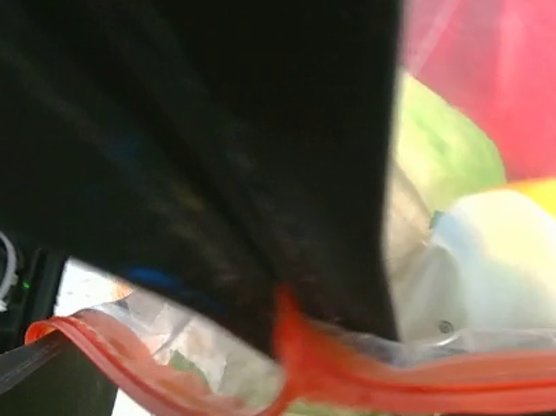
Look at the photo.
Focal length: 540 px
- Euclidean distance the surface at (3, 341) to the surface at (67, 409): 0.249 m.
- the surface at (3, 341) depth from viewpoint: 0.319 m.
- depth excess of the surface at (84, 284) over the surface at (67, 409): 0.222 m.
- the surface at (30, 291) camera depth: 0.334 m.
- d(the surface at (30, 291), the surface at (84, 284)): 0.036 m.
